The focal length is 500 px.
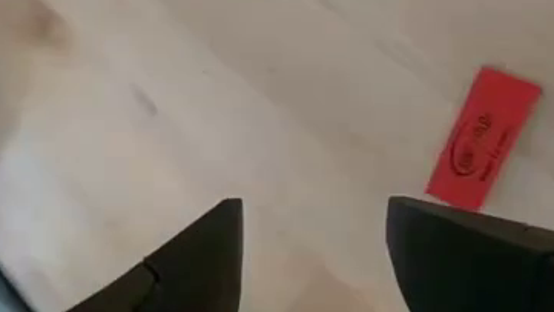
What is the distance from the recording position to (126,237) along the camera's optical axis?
0.30m

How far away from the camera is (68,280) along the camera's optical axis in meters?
0.35

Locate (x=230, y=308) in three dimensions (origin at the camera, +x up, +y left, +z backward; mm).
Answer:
(-27, 8, -91)

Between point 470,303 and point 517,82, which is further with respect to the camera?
point 517,82

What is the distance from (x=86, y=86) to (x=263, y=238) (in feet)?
0.45

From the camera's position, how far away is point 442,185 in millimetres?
181

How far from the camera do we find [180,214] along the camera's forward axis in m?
0.27

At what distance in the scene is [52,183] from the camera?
327 millimetres

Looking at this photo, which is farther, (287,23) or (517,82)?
(287,23)

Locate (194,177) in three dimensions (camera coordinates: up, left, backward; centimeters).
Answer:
(-1.1, 4.2, -25.5)

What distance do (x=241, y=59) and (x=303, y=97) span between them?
34mm

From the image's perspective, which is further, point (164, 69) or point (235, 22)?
point (164, 69)

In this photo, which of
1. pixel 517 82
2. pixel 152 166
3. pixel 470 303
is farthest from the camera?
pixel 152 166

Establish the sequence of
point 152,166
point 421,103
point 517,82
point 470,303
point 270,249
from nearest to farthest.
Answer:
point 470,303 → point 517,82 → point 421,103 → point 270,249 → point 152,166

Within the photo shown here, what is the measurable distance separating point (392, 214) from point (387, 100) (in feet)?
0.29

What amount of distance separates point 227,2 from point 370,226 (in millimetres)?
113

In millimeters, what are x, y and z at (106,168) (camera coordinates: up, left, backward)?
(-7, 100, -291)

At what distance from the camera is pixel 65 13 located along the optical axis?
27.5 cm

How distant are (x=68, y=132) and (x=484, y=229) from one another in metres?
0.28

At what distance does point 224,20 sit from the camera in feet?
0.72

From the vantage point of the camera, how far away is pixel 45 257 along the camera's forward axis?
359 millimetres

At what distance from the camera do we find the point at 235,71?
0.22m
